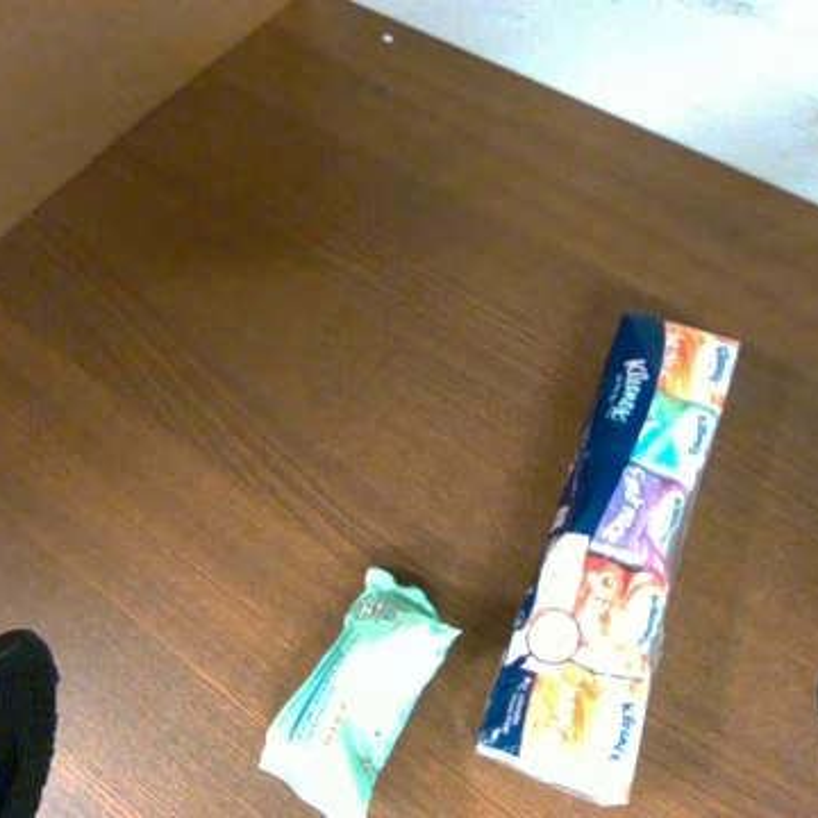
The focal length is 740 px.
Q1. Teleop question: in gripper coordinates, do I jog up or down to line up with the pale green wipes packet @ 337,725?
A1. down

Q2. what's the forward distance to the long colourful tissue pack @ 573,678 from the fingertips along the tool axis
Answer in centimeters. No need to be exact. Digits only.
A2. 19

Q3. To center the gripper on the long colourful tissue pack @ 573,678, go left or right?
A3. right

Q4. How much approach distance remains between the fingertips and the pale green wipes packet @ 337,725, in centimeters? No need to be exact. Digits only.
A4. 19

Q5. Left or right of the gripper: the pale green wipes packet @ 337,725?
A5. left

